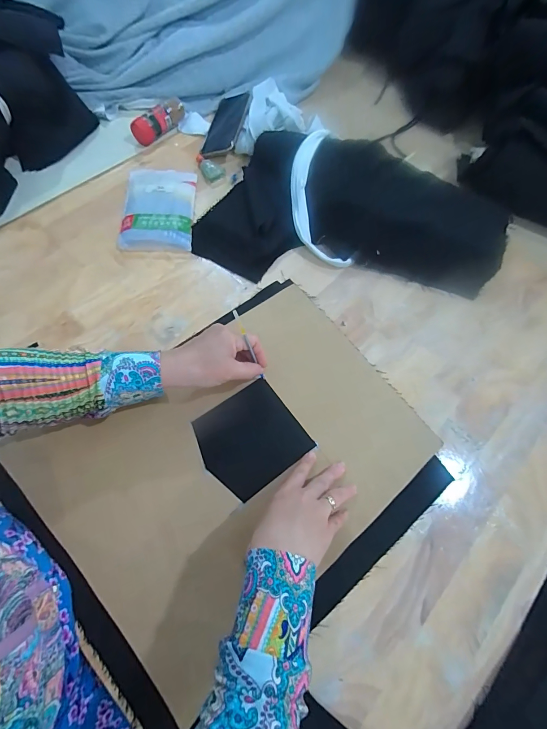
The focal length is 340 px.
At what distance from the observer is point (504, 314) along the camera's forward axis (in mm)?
509

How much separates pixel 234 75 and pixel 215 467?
0.764 meters

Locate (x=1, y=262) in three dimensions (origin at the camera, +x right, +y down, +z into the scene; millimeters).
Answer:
(-419, -158, 516)

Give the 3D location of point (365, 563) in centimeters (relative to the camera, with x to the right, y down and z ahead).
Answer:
(10.1, 22.0, 37.0)

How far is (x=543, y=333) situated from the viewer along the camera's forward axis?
19.62 inches

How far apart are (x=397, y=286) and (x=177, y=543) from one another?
46.4cm

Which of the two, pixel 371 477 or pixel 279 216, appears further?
pixel 279 216

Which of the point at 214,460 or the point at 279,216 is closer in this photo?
the point at 214,460

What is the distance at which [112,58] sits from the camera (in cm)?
64.3

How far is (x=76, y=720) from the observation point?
0.321 metres

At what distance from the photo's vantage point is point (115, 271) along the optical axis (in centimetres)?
51.4

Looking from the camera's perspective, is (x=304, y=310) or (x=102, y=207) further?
(x=102, y=207)

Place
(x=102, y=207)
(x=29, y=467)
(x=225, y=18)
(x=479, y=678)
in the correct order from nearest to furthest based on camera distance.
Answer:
(x=479, y=678)
(x=29, y=467)
(x=102, y=207)
(x=225, y=18)

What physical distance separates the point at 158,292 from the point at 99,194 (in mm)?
239

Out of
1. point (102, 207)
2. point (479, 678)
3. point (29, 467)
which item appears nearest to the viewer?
point (479, 678)

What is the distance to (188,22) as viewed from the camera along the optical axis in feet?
2.094

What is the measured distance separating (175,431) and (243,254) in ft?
0.954

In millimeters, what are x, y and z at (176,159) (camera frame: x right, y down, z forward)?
(-178, -378, 618)

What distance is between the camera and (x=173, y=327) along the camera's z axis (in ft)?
1.577

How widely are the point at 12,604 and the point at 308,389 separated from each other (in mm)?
344

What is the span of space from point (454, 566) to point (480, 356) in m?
0.276

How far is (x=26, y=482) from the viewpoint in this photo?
38.6 cm

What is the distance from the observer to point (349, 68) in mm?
752
